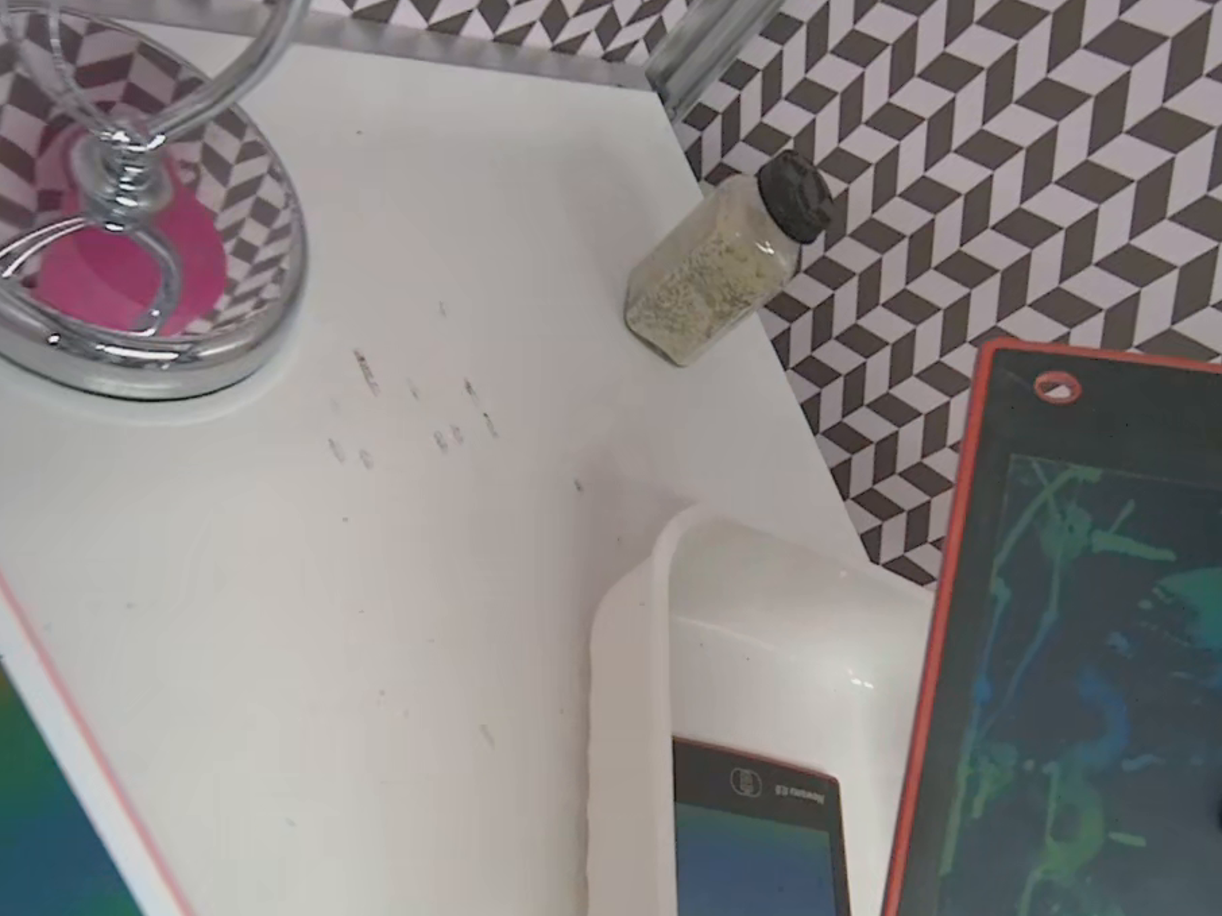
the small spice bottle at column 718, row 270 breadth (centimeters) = 6.1
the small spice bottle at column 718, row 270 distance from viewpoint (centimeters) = 48.2
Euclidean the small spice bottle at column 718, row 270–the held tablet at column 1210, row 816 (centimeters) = 33.7
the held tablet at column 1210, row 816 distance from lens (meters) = 0.216
